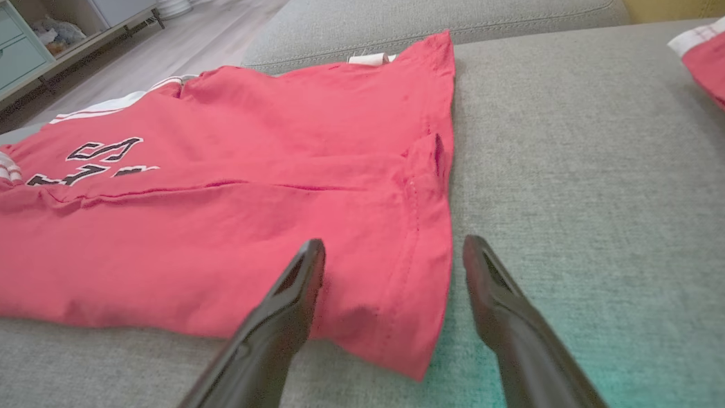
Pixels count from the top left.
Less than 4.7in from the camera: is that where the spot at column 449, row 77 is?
Nope
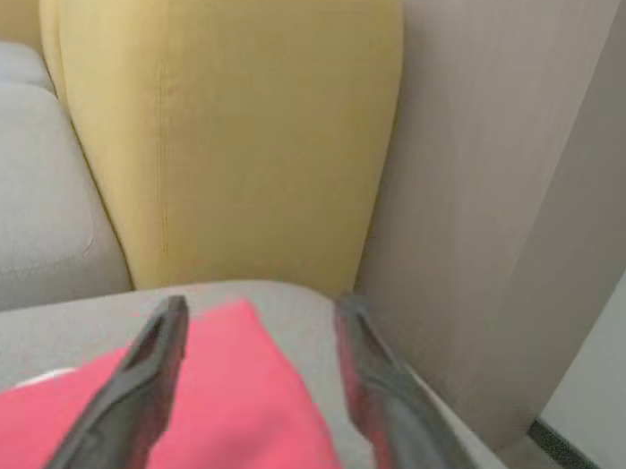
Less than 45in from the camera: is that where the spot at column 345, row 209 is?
Yep
